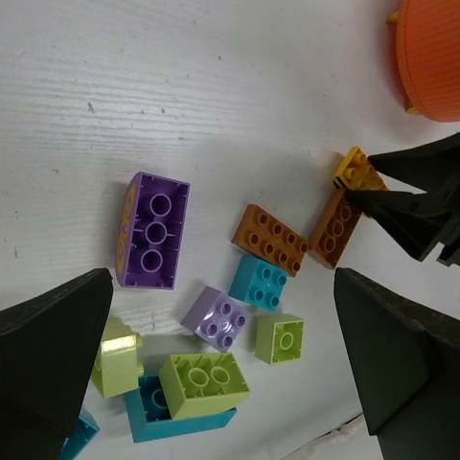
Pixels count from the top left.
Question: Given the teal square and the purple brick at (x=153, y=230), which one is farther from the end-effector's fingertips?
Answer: teal square

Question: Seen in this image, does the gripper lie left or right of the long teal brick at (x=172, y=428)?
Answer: right

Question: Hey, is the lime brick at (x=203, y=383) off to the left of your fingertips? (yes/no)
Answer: yes

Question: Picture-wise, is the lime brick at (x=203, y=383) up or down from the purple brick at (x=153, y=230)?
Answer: down

